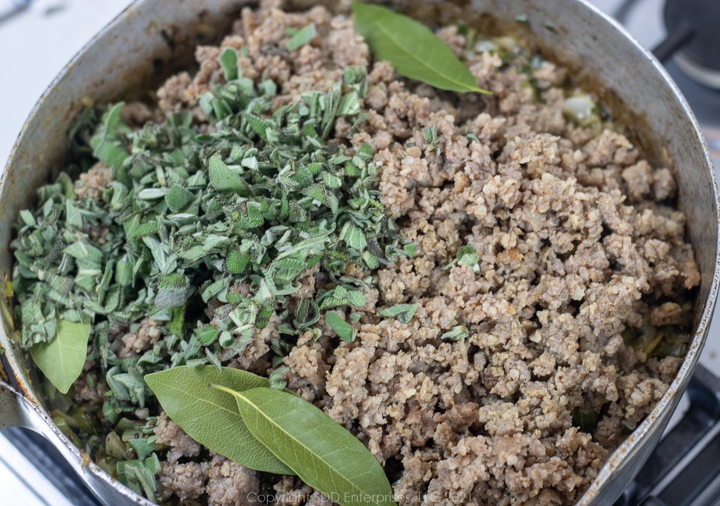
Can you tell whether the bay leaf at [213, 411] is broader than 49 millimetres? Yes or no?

no

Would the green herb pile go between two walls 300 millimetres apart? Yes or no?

yes

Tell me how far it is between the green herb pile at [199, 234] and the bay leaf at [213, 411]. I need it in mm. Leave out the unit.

69

